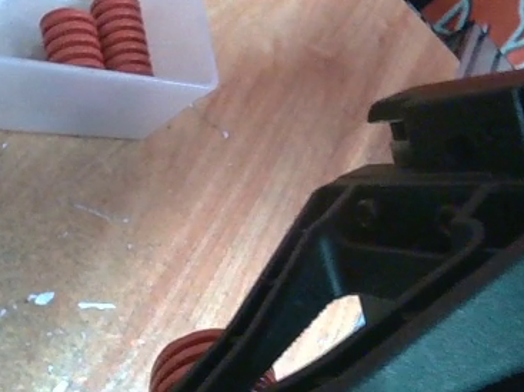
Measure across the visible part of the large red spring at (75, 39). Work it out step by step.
Real size ≈ 2.8 cm
Endpoints: (44, 45), (97, 35)
Size in the image = √((97 - 44)² + (45 - 35)²) = 54 px
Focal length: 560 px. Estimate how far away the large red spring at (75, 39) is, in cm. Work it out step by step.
Distance from the camera = focal length × real size / size in the image = 560 × 2.8 / 54 = 29.0 cm
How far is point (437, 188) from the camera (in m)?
0.098
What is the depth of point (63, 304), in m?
0.275
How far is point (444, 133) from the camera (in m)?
0.108
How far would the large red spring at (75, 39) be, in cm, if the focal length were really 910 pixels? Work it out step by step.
Distance from the camera = focal length × real size / size in the image = 910 × 2.8 / 54 = 47.2 cm
